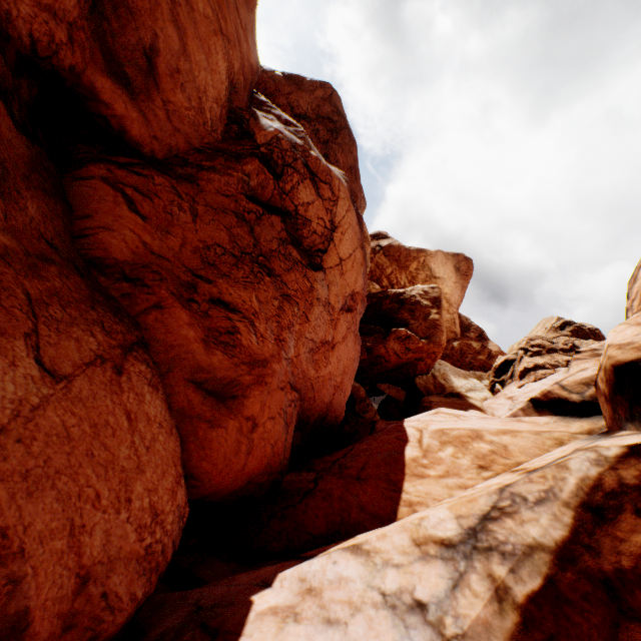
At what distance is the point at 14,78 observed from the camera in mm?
7414

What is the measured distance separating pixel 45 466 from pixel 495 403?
3324 centimetres

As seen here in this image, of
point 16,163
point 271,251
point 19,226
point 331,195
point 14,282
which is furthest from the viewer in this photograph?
point 331,195

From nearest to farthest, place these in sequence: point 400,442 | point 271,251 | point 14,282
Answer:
point 14,282 < point 400,442 < point 271,251

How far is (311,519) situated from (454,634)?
564 centimetres

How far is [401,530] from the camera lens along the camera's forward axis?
565 cm

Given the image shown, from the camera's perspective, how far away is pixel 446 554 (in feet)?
16.3

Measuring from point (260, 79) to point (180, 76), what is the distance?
2833 centimetres

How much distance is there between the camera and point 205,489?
7363 mm

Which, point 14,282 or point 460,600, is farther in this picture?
point 14,282

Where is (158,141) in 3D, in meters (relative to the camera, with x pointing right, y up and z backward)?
(-5.17, 5.71, -10.24)

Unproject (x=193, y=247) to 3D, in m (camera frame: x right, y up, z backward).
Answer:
(-3.64, 2.09, -9.22)

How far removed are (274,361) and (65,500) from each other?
229 inches

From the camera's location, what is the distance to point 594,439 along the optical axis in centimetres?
664

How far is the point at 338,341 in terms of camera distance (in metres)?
15.1

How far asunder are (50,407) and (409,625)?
5.75 m

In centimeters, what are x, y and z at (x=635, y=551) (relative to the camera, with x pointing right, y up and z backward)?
(425, -311, -432)

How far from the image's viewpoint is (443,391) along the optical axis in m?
35.2

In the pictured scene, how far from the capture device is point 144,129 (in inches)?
383

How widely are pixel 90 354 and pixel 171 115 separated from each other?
904 centimetres

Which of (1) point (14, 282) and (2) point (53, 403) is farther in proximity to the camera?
(1) point (14, 282)

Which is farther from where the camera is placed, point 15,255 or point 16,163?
point 16,163

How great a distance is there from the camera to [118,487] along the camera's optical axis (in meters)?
4.91
